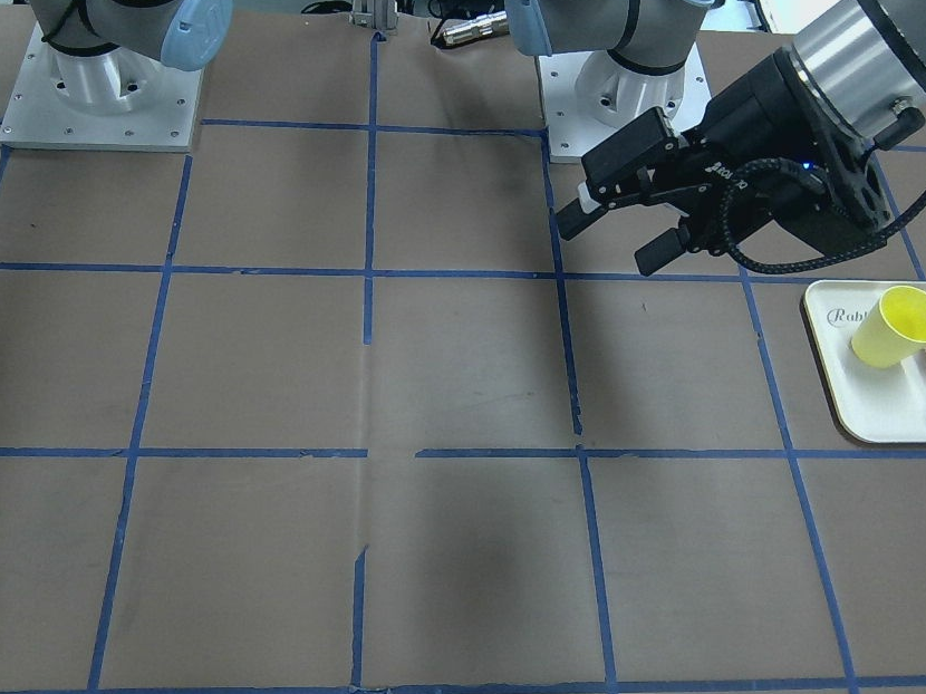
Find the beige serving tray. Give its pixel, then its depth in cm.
(900, 401), 90.9 cm
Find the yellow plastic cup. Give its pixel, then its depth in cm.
(898, 325), 91.6 cm
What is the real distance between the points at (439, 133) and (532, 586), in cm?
62.5
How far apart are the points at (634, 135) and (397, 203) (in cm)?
57.6
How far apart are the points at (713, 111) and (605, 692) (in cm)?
54.7
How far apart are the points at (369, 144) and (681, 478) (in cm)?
59.7
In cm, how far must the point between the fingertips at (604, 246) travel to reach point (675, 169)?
9.2
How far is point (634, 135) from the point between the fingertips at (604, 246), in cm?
10.7
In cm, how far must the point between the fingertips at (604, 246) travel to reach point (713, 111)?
12.7
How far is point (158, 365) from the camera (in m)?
0.896
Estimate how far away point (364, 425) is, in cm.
86.7
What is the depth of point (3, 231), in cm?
97.8
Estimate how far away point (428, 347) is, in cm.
92.1
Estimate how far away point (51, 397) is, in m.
0.868
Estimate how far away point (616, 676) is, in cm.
75.2
